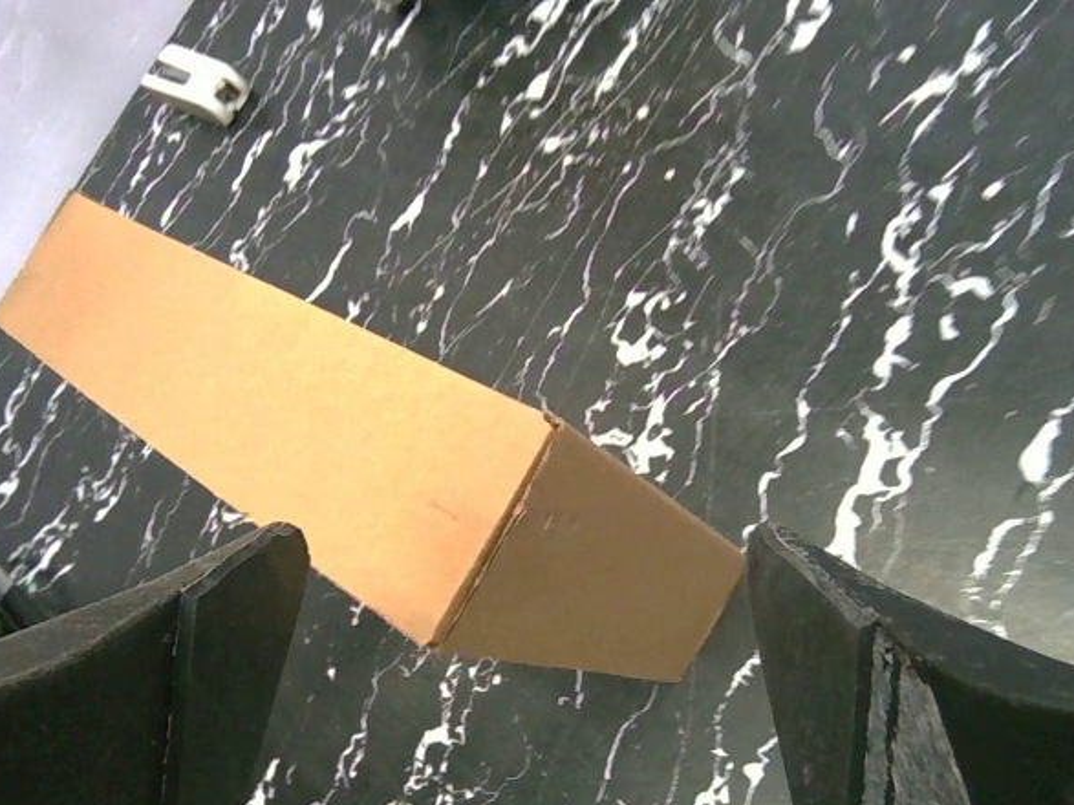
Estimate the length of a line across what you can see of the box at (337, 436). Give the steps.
True span: about 30.5 cm
Opposite edges: (36, 246), (691, 659)
Span in pixels = sqrt((691 - 36)^2 + (659 - 246)^2) = 774 px
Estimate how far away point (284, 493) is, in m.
0.209
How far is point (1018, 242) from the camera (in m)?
0.333
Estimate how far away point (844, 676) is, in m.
0.101
